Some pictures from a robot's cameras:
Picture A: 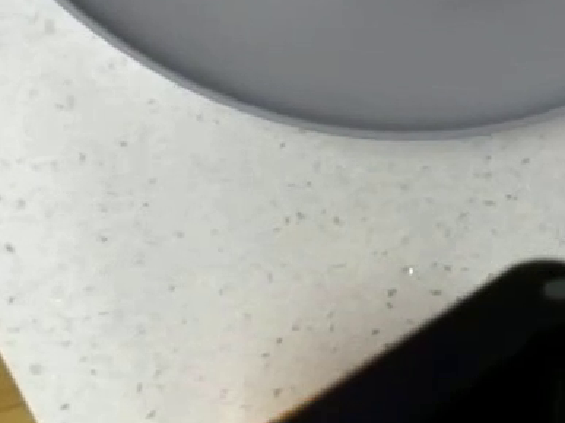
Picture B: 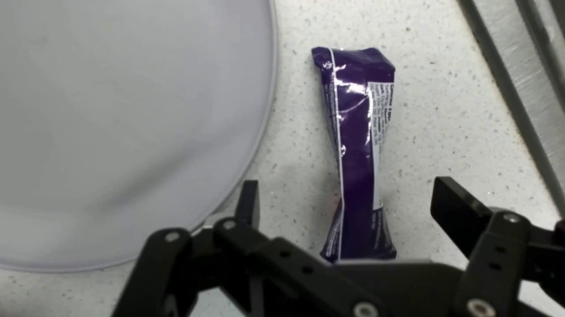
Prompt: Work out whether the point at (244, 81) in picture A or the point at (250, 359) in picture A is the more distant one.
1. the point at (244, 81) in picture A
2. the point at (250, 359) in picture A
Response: 2

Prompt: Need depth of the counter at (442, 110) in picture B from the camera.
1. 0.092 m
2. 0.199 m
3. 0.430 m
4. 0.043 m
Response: 2

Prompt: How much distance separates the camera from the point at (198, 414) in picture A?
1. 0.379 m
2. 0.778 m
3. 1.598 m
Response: 1

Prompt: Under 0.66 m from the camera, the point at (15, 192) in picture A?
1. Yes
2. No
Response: 1

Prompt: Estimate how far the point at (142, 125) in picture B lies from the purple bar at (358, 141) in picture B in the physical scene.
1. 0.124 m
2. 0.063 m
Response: 1

